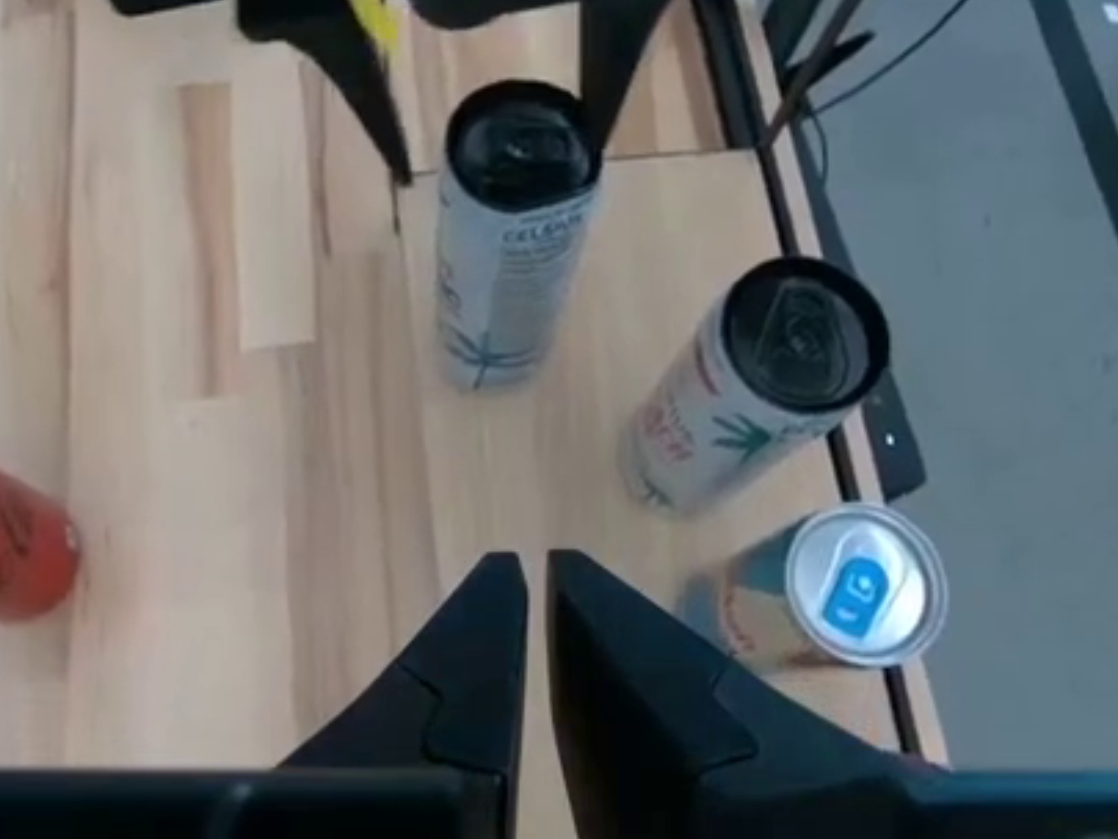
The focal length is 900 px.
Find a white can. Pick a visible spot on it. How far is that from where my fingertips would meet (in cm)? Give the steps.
Where the fingertips would meet: at (543, 584), depth ≈ 10.9 cm
White can: at (779, 365), depth ≈ 28.6 cm
Ahead = object depth - fingertip depth = 28.6 - 10.9 = 17.7 cm
Right of the fingertips ≈ 9.2 cm
Down from the fingertips ≈ -3.9 cm
Total distance = √(ahead² + right² + down²) = √(17.7² + 9.2² + (-3.9)²) = 20.3 cm
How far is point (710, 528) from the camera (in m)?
0.43
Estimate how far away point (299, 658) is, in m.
0.45
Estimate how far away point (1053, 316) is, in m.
1.44
